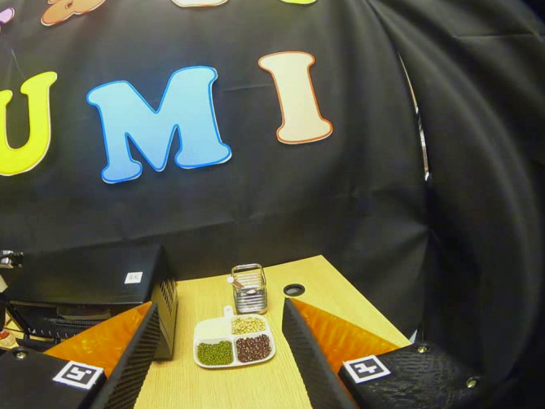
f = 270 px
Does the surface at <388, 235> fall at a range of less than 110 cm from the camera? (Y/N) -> Y
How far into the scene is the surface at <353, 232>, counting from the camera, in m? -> 0.796
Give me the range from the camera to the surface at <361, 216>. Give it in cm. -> 78.2
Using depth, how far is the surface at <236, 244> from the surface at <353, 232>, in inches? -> 14.5
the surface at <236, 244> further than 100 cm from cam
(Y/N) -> N
